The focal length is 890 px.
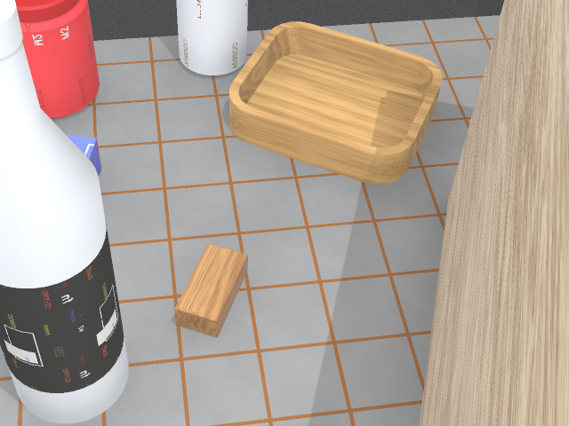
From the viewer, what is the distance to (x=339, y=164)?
73.2 centimetres

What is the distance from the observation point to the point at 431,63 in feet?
2.582

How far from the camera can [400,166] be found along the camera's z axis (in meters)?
0.727

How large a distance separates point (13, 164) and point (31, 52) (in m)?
0.312

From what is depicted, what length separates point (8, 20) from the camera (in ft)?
1.227

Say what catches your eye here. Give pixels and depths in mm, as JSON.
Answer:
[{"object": "tray", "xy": [335, 101], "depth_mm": 795}, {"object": "block", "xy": [212, 289], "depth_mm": 627}, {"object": "bottle", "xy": [34, 227], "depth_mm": 437}]

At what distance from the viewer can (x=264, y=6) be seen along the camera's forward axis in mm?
2357

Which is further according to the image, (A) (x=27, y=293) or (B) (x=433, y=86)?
(B) (x=433, y=86)

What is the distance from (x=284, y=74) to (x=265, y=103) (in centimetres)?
4.4

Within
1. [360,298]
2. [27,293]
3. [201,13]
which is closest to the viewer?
[27,293]

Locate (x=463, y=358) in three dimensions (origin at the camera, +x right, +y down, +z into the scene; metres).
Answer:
(0.086, 0.070, 0.428)

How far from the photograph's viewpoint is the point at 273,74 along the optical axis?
81.6cm

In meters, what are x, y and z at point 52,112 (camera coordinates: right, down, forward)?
(-0.199, -0.086, 0.754)

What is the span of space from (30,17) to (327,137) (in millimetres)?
251

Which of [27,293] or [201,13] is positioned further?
[201,13]

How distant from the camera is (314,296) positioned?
2.153 ft

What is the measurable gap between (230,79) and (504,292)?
1.682 ft

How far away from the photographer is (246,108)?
736 mm
